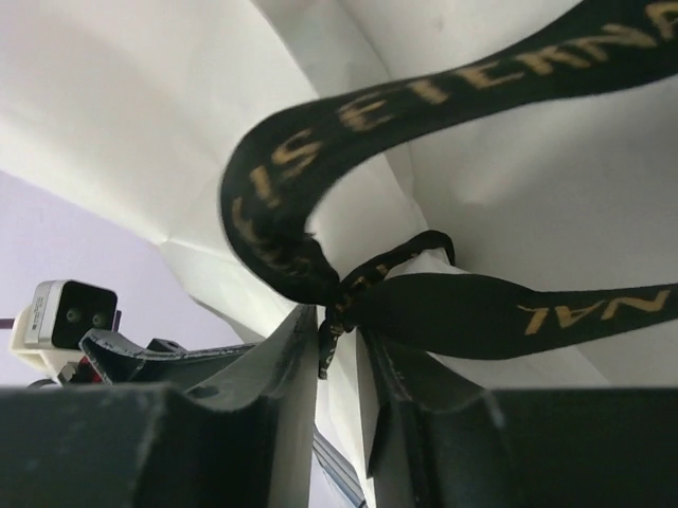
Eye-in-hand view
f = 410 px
Measured from the camera, pixel x=491, y=415 is 3.3 cm away.
The estimated depth of pixel x=581, y=245 from the camera is 10.1 cm.
Between pixel x=466, y=29 and pixel x=31, y=355, the distance is 26.8 cm.
Pixel x=278, y=465 lies at roughly 6.2 cm from the camera.
As the crow flies, pixel x=491, y=415 to pixel x=581, y=245 is 8.4 cm.
Between pixel x=278, y=465 and pixel x=204, y=466, the distance is 2.5 cm.
From the viewpoint of this photo, pixel x=605, y=189 is 9.1 cm away.
